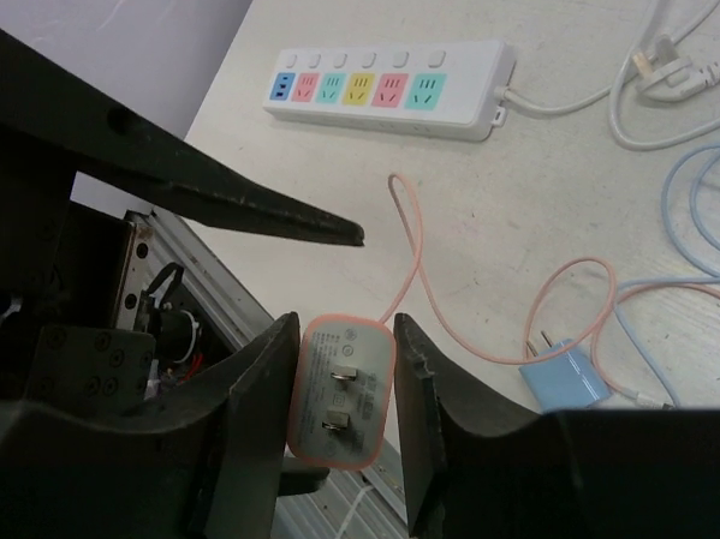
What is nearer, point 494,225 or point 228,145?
point 494,225

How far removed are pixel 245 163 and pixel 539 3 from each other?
1.276ft

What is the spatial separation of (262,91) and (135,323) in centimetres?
52.1

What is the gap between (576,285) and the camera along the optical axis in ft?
1.091

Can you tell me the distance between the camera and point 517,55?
402 millimetres

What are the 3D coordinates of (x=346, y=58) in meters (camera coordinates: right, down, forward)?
(-0.014, -0.222, 0.494)

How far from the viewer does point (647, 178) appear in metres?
0.318

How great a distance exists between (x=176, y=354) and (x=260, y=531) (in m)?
0.513

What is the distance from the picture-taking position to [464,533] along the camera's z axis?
6.0 cm

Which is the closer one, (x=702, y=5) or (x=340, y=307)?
(x=702, y=5)

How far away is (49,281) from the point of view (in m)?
0.154

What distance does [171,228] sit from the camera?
715 mm

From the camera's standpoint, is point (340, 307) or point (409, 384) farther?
point (340, 307)

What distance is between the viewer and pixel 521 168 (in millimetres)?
378

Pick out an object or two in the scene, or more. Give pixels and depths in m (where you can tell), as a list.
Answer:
- pink plug (341, 391): 0.128 m
- table (522, 193): 0.373 m
- power strip (390, 88): 0.446 m
- pink cable (420, 247)

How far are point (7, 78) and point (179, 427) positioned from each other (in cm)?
10.4

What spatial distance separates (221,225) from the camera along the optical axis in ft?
0.558

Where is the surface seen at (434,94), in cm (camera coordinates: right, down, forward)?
(6.5, -15.4, 41.1)
